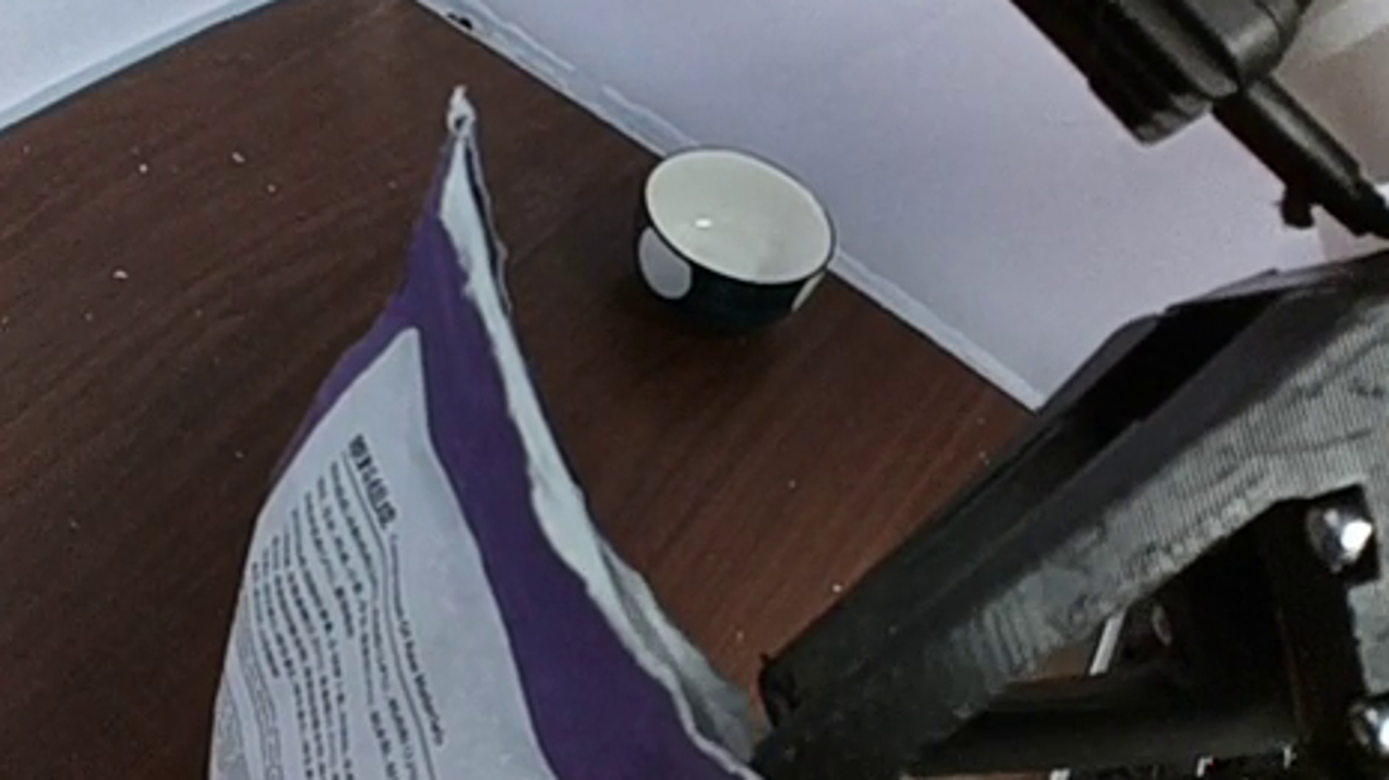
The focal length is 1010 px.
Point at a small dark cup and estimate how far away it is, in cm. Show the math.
Location: (733, 237)
Edges: (643, 200), (814, 285)
Span in pixels = sqrt((814 - 643)^2 + (285 - 200)^2) = 191 px
True span ≈ 10.6 cm
Distance from the camera = focal length * true span / span in pixels = 1010 * 10.6 / 191 = 56.1 cm
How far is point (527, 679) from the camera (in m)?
0.12
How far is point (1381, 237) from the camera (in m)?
0.11
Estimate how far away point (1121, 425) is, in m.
0.13
